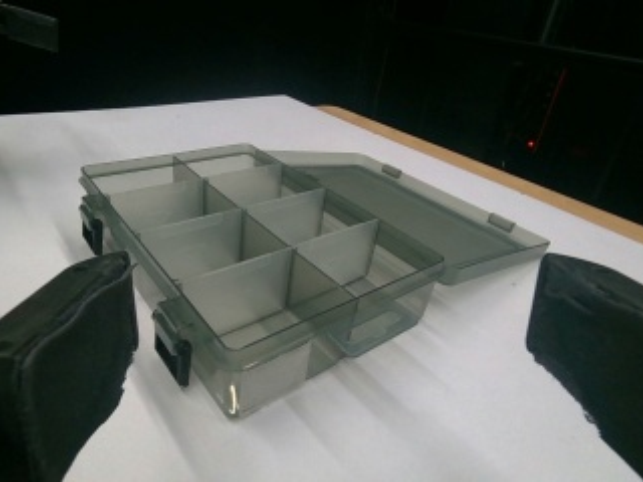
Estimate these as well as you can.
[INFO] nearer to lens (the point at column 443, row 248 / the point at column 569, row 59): The point at column 443, row 248.
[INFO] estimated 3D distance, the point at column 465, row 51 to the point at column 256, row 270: 1426 millimetres.
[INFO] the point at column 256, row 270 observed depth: 211 millimetres.
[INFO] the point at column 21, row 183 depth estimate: 334 millimetres.
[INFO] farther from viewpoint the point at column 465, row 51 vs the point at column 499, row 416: The point at column 465, row 51.
